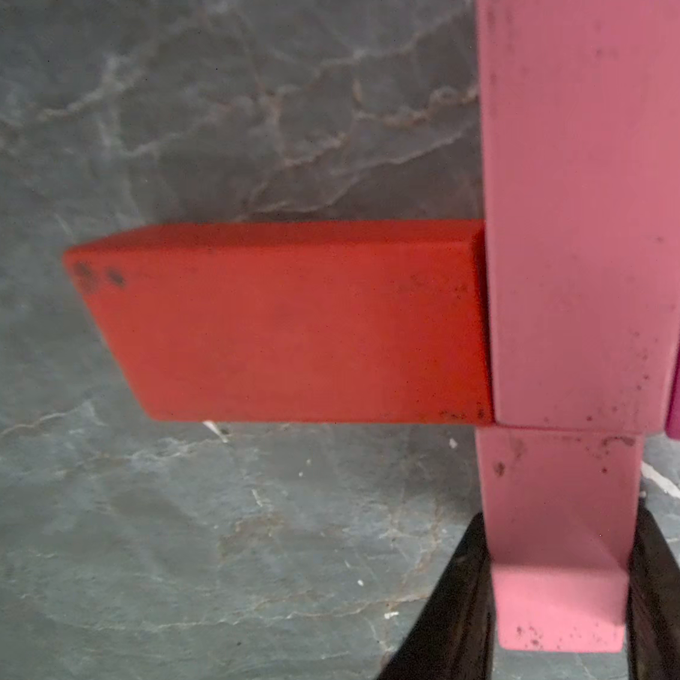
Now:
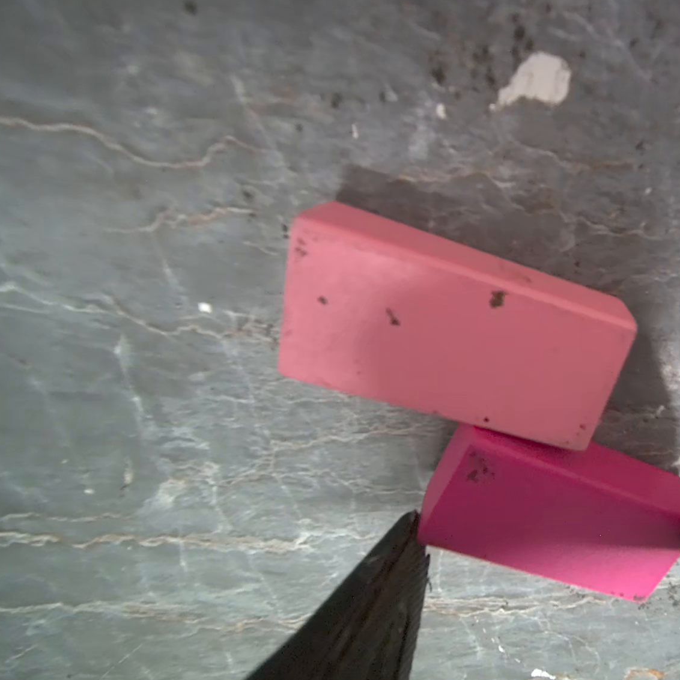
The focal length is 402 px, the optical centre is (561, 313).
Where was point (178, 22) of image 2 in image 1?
out of view
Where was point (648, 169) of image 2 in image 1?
out of view
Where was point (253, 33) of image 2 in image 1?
out of view
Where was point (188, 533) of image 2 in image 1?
out of view
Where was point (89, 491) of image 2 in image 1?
out of view
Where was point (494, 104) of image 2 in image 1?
out of view
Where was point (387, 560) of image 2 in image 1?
on the gripper
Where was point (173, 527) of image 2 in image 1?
out of view
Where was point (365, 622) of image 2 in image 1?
on the gripper
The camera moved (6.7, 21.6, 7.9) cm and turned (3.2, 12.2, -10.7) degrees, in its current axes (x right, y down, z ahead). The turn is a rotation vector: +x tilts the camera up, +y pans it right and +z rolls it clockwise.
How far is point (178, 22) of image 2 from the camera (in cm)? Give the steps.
In image 1: out of view, so can't triangulate
Estimated depth ≈ 6.5 cm
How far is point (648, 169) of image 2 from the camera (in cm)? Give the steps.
In image 1: out of view, so can't triangulate
Estimated depth ≈ 7.9 cm
